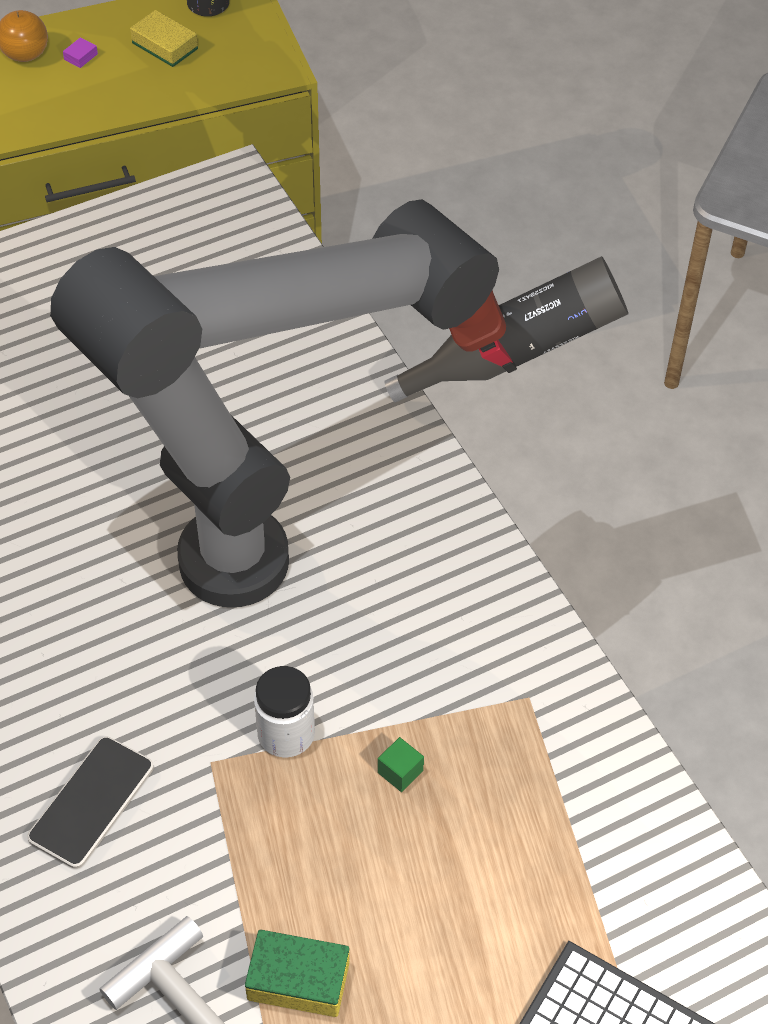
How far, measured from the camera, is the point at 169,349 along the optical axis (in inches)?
64.82

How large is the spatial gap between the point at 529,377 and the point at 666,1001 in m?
1.825

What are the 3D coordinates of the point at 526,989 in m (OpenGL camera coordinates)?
(0.141, -0.473, -1.790)

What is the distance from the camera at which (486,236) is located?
3.659m

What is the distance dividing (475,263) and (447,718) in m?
0.492

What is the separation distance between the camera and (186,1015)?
175.1 centimetres

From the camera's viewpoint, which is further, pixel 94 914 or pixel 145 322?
pixel 94 914

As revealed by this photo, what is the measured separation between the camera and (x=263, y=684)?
187.9cm

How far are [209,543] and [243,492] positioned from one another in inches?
5.13

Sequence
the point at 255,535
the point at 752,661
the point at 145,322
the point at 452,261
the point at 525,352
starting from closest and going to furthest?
the point at 145,322 → the point at 452,261 → the point at 255,535 → the point at 525,352 → the point at 752,661

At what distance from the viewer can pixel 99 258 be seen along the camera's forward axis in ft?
5.405

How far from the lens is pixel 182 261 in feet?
7.771

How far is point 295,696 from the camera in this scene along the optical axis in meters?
1.871

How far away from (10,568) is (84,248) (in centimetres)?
51.1

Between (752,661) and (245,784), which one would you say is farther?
(752,661)

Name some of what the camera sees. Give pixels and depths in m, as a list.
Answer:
- bottle (526, 328): 2.134 m
- sponge (297, 973): 1.756 m

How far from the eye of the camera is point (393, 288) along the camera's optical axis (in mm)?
1846

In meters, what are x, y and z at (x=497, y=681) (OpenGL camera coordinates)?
(0.125, -0.187, -1.998)
